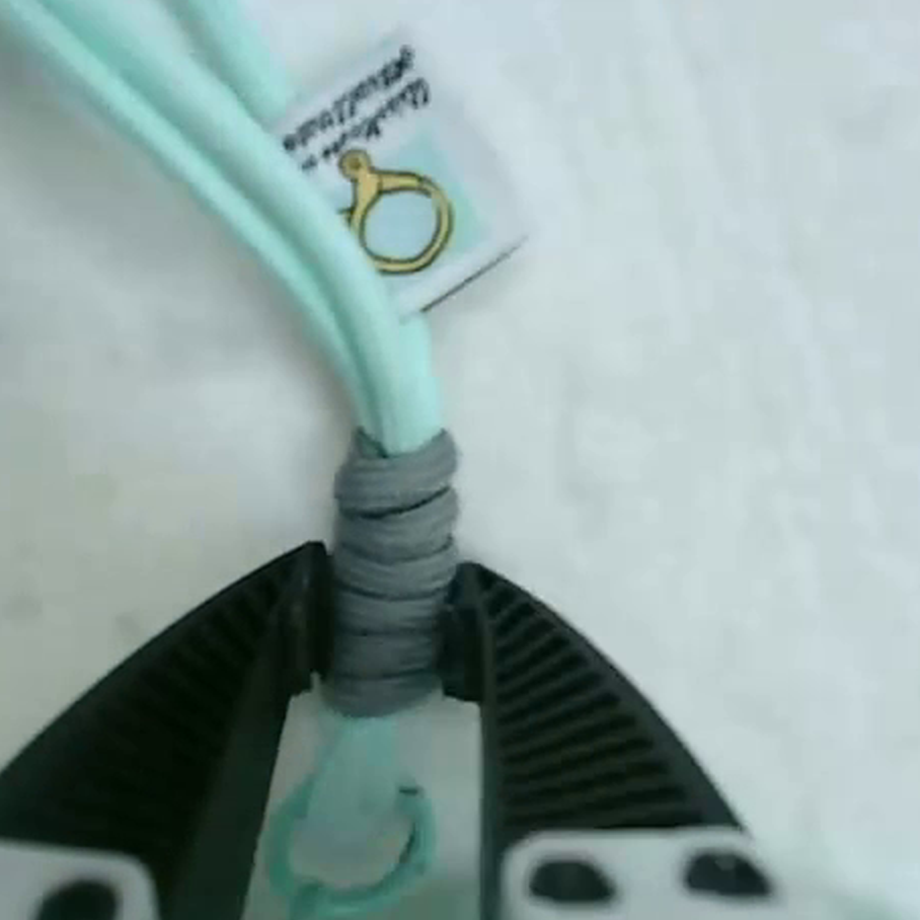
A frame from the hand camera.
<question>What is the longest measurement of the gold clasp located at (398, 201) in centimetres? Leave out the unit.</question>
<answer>1.8</answer>
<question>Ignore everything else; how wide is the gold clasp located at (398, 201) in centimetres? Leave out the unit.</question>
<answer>1.3</answer>
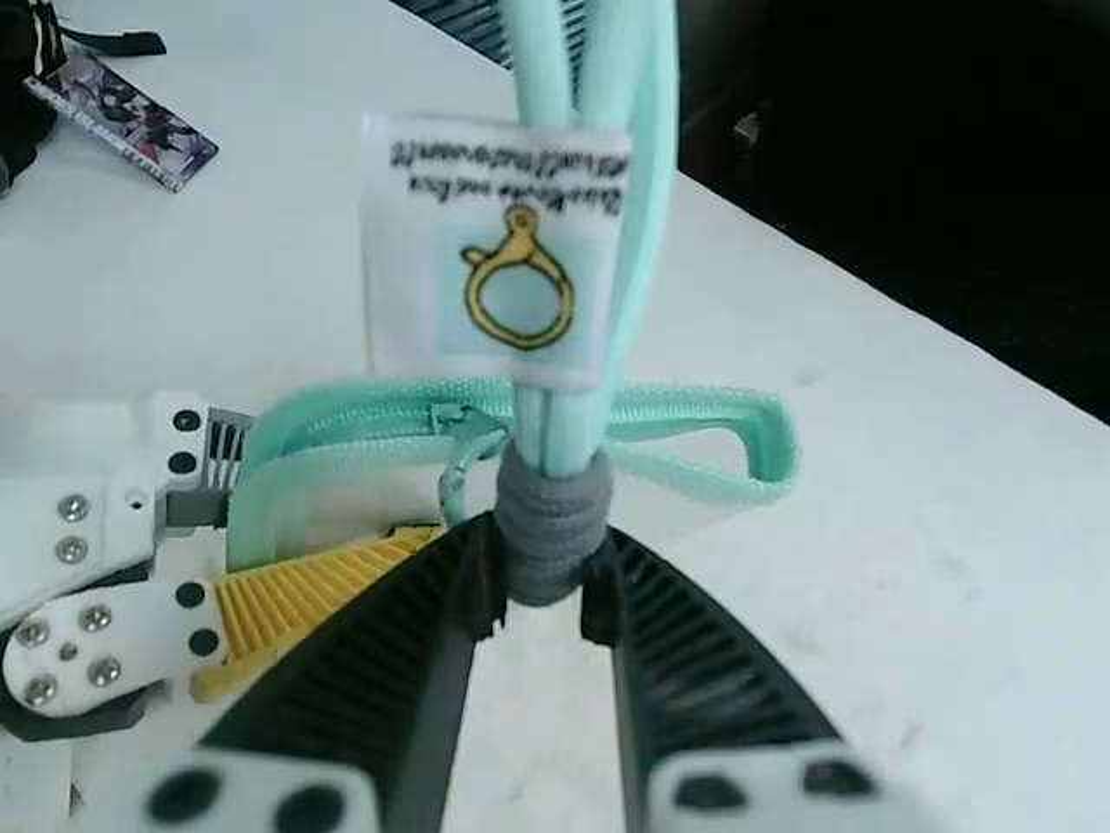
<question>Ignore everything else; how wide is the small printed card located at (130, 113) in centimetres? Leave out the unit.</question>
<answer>3.8</answer>
